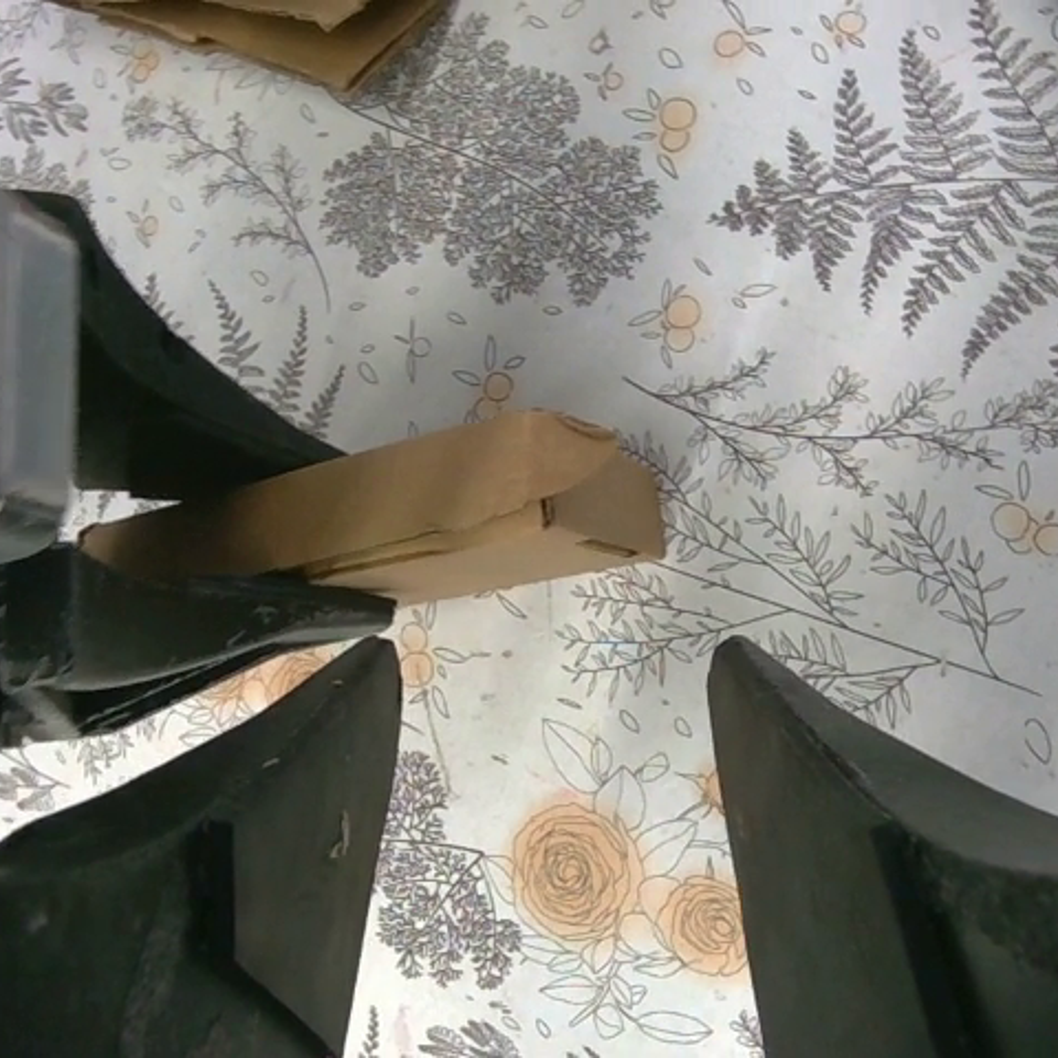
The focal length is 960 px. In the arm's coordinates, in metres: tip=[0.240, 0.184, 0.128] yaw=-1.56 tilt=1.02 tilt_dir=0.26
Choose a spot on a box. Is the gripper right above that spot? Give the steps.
Box: pixel (505, 501)
Where the gripper would land: (731, 645)
Gap right in the image ≈ -0.024 m
Gap up in the image ≈ 0.030 m
Image right, in the arm's axes = (cos(yaw), sin(yaw)) = (cos(-1.56), sin(-1.56)) = (0.011, -1.000)
Image up, in the arm's axes = (-sin(yaw), cos(yaw)) = (1.000, 0.011)
Move = gap right × image right + gap up × image up = -0.024 × (0.011, -1.000) + 0.030 × (1.000, 0.011) = (0.030, 0.024) m
Goal = tip + move = (0.240, 0.184) + (0.030, 0.024) = (0.270, 0.208) m
Distance to move = √(0.030² + 0.024²) = 0.038 m
Lined up (within 0.02 m)? 0.038 ≥ 0.02, so no
